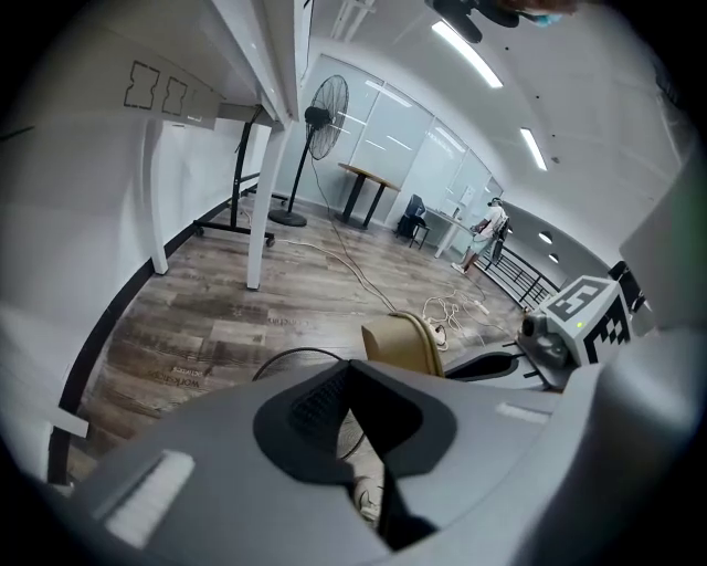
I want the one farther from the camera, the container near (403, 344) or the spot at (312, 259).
Between the spot at (312, 259) and the container near (403, 344), the one that lies farther from the camera is the spot at (312, 259).

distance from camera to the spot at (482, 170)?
From the lens, the spot at (482, 170) is about 2.96 meters away.

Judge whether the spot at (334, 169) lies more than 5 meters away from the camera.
no

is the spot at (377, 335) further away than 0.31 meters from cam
no

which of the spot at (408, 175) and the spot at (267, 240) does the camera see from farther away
In terms of distance to the camera, between the spot at (408, 175) and the spot at (267, 240) the larger belongs to the spot at (408, 175).

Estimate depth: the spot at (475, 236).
From where the picture was taken, the spot at (475, 236) is about 2.57 meters away.

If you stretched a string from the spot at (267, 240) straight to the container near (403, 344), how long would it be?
The spot at (267, 240) and the container near (403, 344) are 1.16 meters apart.

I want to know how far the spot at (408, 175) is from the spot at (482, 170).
As the crow flies, the spot at (408, 175) to the spot at (482, 170) is 2.20 meters.

